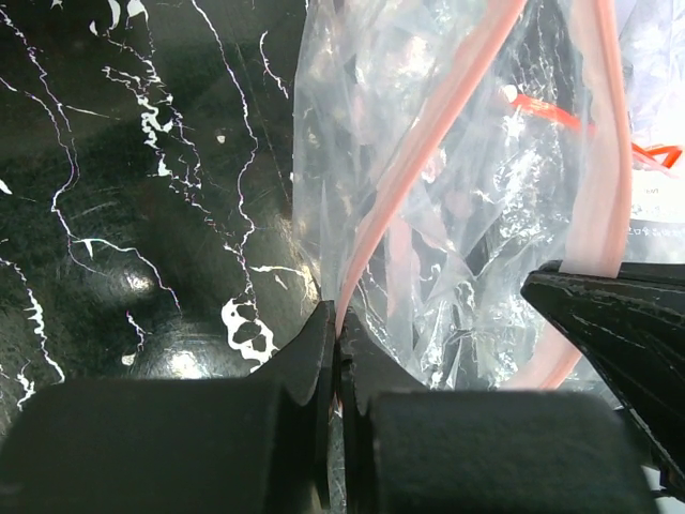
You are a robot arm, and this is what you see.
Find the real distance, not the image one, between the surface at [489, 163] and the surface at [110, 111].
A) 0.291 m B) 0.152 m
A
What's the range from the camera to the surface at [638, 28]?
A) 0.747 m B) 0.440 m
B
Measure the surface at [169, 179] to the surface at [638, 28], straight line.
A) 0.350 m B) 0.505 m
B
